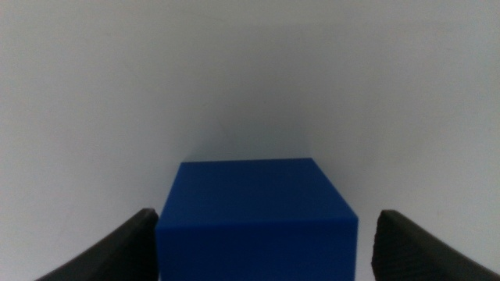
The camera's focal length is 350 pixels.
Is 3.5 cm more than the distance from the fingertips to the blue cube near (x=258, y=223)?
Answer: Yes.
